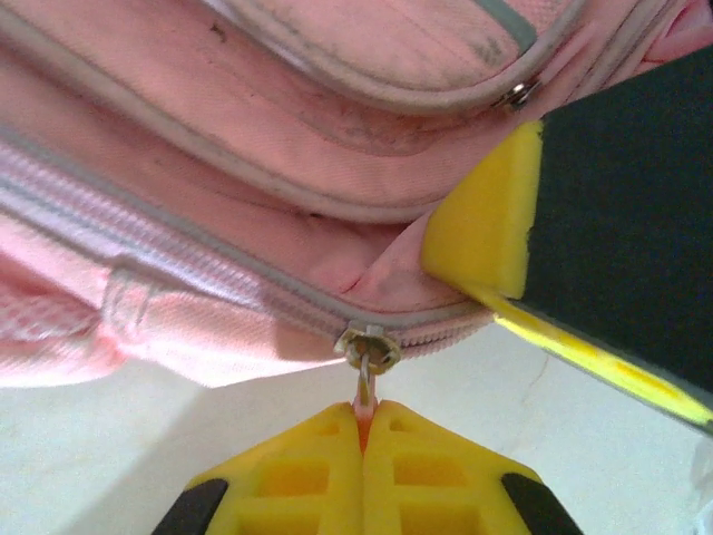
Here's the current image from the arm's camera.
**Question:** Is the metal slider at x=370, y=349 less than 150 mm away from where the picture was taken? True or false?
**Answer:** true

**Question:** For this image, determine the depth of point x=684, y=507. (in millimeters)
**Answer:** 195 mm

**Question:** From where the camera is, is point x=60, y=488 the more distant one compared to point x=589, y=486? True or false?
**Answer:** false

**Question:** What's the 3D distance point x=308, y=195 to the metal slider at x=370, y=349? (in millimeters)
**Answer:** 39 mm

